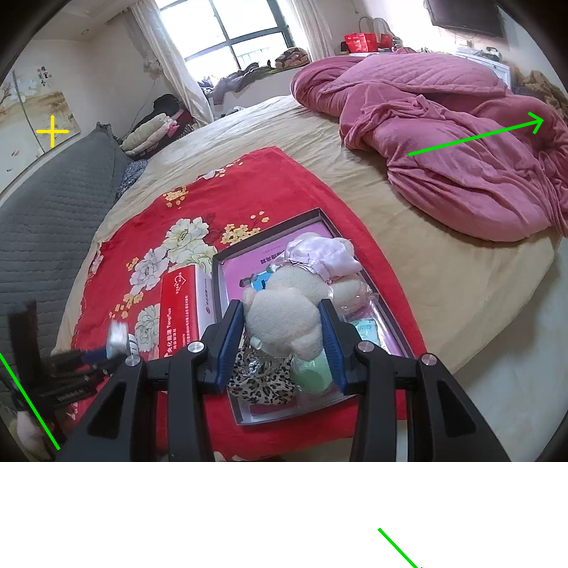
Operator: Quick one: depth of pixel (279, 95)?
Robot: Roughly 238.8 centimeters from the viewpoint.
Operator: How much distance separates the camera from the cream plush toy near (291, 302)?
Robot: The camera is 10.8 centimeters from the cream plush toy near (291, 302).
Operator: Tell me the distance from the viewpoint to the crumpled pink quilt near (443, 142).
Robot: I'd say 27.6 centimeters.
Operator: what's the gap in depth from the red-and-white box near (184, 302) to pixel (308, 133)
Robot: Depth difference is 47.0 centimeters.
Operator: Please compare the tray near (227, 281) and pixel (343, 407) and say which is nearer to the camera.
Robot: Pixel (343, 407) is nearer.
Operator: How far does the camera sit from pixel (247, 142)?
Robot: I'd estimate 88.3 centimeters.
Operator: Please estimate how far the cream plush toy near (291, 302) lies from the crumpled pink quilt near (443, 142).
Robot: 39.7 centimeters or so.
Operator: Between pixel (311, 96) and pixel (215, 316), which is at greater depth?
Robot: Looks like pixel (311, 96).
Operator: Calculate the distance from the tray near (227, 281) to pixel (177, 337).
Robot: approx 15.8 centimeters
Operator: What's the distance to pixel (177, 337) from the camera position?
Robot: I'd say 24.5 centimeters.
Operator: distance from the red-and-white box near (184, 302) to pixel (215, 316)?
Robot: About 5.4 centimeters.
